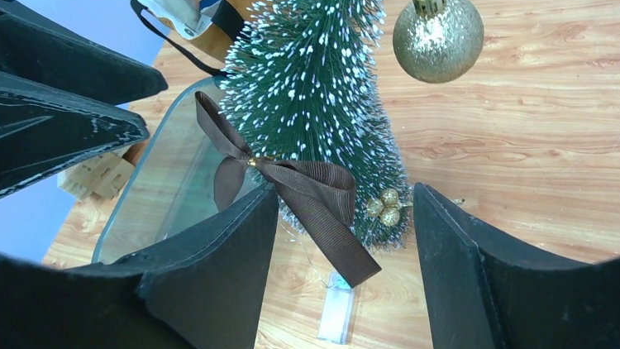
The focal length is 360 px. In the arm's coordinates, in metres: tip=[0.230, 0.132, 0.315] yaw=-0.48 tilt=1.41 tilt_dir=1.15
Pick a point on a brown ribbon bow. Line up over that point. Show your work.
Brown ribbon bow: at (315, 185)
Going straight down, the gripper lands at: (330, 193)
Offset right in the image ≈ -0.005 m
Offset up in the image ≈ 0.003 m
Image right, in the arm's axes = (cos(yaw), sin(yaw)) = (cos(-0.48), sin(-0.48)) = (0.887, -0.462)
Image up, in the arm's axes = (-sin(yaw), cos(yaw)) = (0.462, 0.887)
Move = offset right × image right + offset up × image up = -0.005 × (0.887, -0.462) + 0.003 × (0.462, 0.887) = (-0.003, 0.005) m
Target = tip + move = (0.230, 0.132) + (-0.003, 0.005) = (0.227, 0.137) m
Length of the move = √((-0.003)² + 0.005²) = 0.006 m
Already lined up (within 0.02 m)? 0.006 < 0.02, so yes
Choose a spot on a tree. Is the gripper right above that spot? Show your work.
Tree: at (300, 103)
Going straight down, the gripper lands at: (330, 193)
Offset right in the image ≈ -0.002 m
Offset up in the image ≈ 0.027 m
Image right, in the arm's axes = (cos(yaw), sin(yaw)) = (cos(-0.48), sin(-0.48)) = (0.887, -0.462)
Image up, in the arm's axes = (-sin(yaw), cos(yaw)) = (0.462, 0.887)
Move = offset right × image right + offset up × image up = -0.002 × (0.887, -0.462) + 0.027 × (0.462, 0.887) = (0.011, 0.025) m
Target = tip + move = (0.230, 0.132) + (0.011, 0.025) = (0.241, 0.157) m
Length of the move = √(0.011² + 0.025²) = 0.027 m
Lined up (within 0.02 m)? 0.027 ≥ 0.02, so no
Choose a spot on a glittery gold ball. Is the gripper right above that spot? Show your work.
Glittery gold ball: at (390, 215)
Going straight down, the gripper lands at: (330, 193)
Offset right in the image ≈ -0.001 m
Offset up in the image ≈ 0.028 m, ignoring height (the point only appears below the landing spot because of the viewpoint)
Image right, in the arm's axes = (cos(yaw), sin(yaw)) = (cos(-0.48), sin(-0.48)) = (0.887, -0.462)
Image up, in the arm's axes = (-sin(yaw), cos(yaw)) = (0.462, 0.887)
Move = offset right × image right + offset up × image up = -0.001 × (0.887, -0.462) + 0.028 × (0.462, 0.887) = (0.012, 0.025) m
Target = tip + move = (0.230, 0.132) + (0.012, 0.025) = (0.242, 0.157) m
Length of the move = √(0.012² + 0.025²) = 0.028 m
Lined up (within 0.02 m)? 0.028 ≥ 0.02, so no
